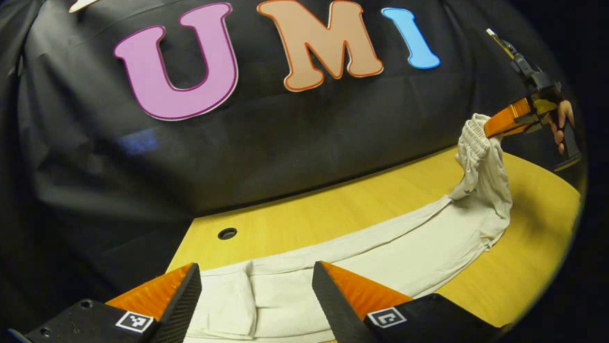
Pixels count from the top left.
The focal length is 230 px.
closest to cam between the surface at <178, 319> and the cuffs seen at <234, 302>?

The surface at <178, 319>

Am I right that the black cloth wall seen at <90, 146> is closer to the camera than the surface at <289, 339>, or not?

No

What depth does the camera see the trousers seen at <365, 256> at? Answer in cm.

35.3 cm

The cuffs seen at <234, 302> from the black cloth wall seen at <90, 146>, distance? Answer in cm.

55.6 cm

